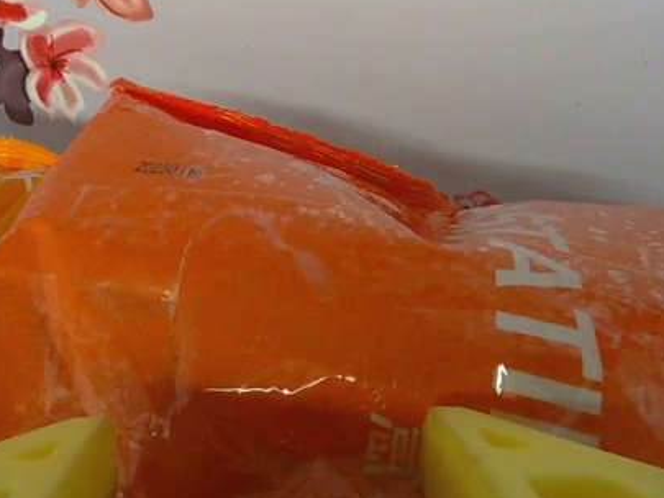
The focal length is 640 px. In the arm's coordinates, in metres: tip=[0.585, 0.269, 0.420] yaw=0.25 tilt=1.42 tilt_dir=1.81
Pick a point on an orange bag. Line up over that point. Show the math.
Orange bag: pixel (271, 290)
Where the gripper would land: (270, 477)
Offset right in the picture ≈ 0.000 m
Offset up in the picture ≈ 0.025 m
Picture right, in the arm's axes = (cos(yaw), sin(yaw)) = (cos(0.25), sin(0.25)) = (0.969, 0.247)
Picture up, in the arm's axes = (-sin(yaw), cos(yaw)) = (-0.247, 0.969)
Move = offset right * picture right + offset up * picture up = 0.000 * (0.969, 0.247) + 0.025 * (-0.247, 0.969) = (-0.006, 0.024) m
New position = tip + move = (0.585, 0.269) + (-0.006, 0.024) = (0.579, 0.293) m
Length of the move = sqrt((-0.006)^2 + 0.024^2) = 0.025 m
Lined up before the move (within 0.02 m)? 0.025 >= 0.02, so no
